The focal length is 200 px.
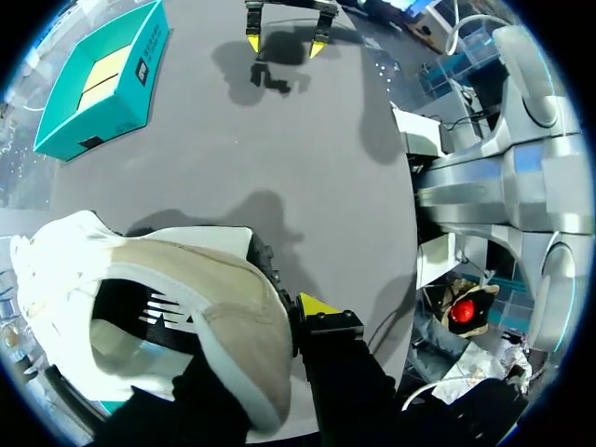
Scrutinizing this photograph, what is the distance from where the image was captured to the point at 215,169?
0.339m

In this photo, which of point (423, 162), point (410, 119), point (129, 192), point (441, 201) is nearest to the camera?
point (129, 192)

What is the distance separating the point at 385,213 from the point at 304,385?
1.591 feet

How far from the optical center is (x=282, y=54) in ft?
1.178

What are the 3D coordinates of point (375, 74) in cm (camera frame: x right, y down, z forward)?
(25.2, -43.2, 41.9)

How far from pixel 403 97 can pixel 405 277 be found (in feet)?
6.100

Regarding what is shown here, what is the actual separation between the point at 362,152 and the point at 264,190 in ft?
0.780

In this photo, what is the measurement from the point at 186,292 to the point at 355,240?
38.2 centimetres

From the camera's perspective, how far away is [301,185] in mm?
376

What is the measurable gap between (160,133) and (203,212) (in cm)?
19.6

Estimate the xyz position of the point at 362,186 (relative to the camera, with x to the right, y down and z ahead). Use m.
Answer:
(0.159, -0.077, 0.407)

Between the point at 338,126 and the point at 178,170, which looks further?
the point at 338,126

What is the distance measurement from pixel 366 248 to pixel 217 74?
1.692 feet

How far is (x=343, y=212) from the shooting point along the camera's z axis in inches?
15.61

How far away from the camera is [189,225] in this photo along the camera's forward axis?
0.331 meters

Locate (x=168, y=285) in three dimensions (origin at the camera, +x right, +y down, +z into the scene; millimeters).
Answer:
(-51, 27, 68)

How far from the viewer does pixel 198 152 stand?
0.330 metres

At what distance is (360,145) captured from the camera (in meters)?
0.405

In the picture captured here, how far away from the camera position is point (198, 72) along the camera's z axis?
31.8 cm

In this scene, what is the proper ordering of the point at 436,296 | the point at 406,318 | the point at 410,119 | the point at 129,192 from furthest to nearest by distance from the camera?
the point at 436,296 > the point at 410,119 > the point at 406,318 > the point at 129,192

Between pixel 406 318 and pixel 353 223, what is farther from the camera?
pixel 406 318

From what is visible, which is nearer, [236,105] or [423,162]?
[236,105]

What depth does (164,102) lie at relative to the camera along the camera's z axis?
1.000ft
